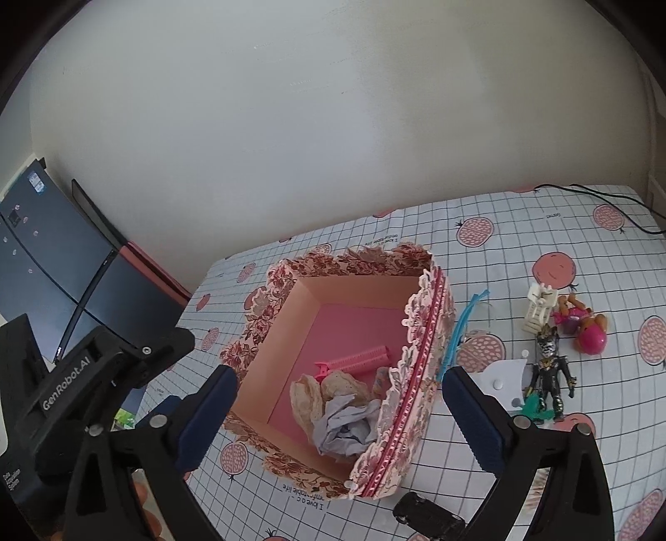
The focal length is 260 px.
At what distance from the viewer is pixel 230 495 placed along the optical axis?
0.307m

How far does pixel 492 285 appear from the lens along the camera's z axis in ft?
1.030

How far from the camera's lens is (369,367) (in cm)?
32.7

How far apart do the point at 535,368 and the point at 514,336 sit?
55mm

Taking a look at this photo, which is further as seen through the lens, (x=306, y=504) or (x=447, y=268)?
(x=447, y=268)

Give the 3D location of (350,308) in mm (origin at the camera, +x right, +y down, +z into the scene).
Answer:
(25, 34, 424)

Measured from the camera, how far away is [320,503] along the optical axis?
0.247 metres

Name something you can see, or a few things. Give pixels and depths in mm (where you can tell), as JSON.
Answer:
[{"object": "floral cardboard box", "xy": [419, 358], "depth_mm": 220}, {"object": "pink doll", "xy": [582, 328]}, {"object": "pink clip", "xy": [358, 360], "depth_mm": 331}, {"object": "white skeleton toy", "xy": [538, 308]}, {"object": "black toy car", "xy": [429, 516]}, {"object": "crumpled pale blue cloth", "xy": [344, 429]}]

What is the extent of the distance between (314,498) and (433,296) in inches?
11.87

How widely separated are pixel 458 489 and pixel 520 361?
0.161 m

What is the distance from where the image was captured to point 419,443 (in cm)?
24.5

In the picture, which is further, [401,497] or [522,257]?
[522,257]

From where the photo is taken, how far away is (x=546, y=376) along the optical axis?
0.182 metres

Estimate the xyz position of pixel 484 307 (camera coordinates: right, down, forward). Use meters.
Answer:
(0.203, 0.026, 0.304)

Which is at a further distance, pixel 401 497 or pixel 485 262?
pixel 485 262

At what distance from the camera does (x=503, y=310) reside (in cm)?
28.2

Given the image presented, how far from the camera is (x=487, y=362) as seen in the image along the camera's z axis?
0.846 ft

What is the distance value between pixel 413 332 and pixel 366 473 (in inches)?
5.08
